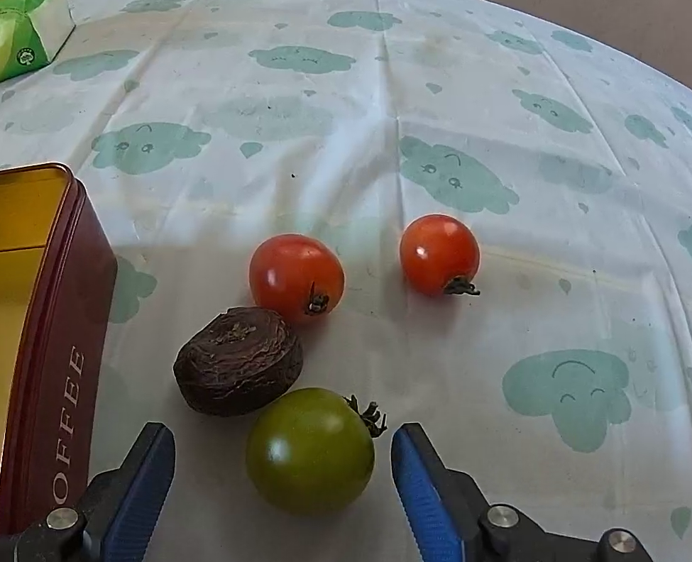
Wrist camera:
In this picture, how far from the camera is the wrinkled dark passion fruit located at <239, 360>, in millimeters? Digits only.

118

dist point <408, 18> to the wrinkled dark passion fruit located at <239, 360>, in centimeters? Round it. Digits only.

37

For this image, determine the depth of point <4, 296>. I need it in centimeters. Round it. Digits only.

15

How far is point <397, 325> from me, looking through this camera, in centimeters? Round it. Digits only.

16

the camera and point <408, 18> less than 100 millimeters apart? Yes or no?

No.

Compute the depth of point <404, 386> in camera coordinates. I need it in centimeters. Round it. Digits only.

15

